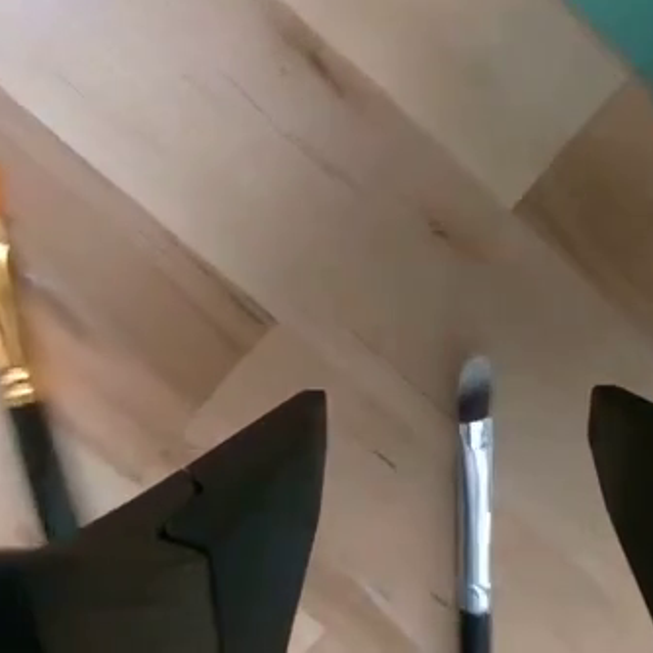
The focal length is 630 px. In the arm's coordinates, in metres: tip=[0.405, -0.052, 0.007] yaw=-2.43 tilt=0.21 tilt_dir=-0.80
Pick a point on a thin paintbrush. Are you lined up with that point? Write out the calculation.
Thin paintbrush: at (470, 478)
Where the gripper would land: (464, 386)
Offset right in the picture ≈ 0.001 m
Offset up in the picture ≈ -0.018 m
Picture right, in the arm's axes = (cos(yaw), sin(yaw)) = (cos(-2.43), sin(-2.43)) = (-0.757, -0.653)
Picture up, in the arm's axes = (-sin(yaw), cos(yaw)) = (0.653, -0.757)
Move = offset right * picture right + offset up * picture up = 0.001 * (-0.757, -0.653) + (-0.018) * (0.653, -0.757) = (-0.013, 0.013) m
New position = tip + move = (0.405, -0.052) + (-0.013, 0.013) = (0.392, -0.039) m
Distance to move = sqrt((-0.013)^2 + 0.013^2) = 0.018 m
Lined up (within 0.02 m)? 0.018 < 0.02, so yes
